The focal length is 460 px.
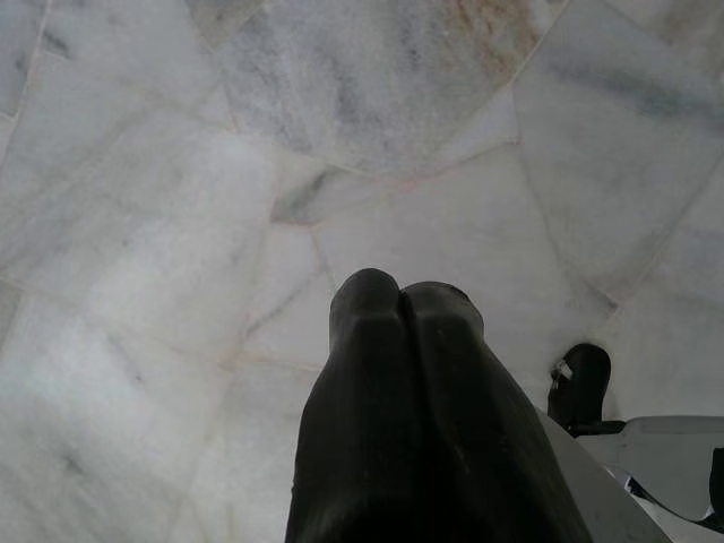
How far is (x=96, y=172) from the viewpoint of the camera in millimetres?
640

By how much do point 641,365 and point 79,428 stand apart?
804 mm

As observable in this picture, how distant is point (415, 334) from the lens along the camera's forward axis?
2.76 inches

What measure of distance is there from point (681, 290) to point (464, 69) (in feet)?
1.42

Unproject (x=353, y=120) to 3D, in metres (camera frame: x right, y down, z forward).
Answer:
(-0.014, -0.206, 0.628)

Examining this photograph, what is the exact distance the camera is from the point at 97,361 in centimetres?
65.3

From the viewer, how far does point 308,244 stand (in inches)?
25.06

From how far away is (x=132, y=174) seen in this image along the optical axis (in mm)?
639

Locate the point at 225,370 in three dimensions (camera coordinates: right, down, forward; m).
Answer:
(-0.195, 0.139, 0.652)

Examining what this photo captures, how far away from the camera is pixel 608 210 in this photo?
2.090 ft

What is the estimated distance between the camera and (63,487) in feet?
2.17

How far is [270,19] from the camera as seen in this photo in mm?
623

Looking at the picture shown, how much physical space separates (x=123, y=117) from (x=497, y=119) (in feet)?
1.69

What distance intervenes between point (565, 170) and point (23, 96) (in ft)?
2.48

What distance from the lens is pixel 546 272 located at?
0.64m

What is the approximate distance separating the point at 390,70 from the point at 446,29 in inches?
3.68

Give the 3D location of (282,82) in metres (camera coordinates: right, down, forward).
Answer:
(-0.111, -0.259, 0.626)

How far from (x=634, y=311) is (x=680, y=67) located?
13.47 inches
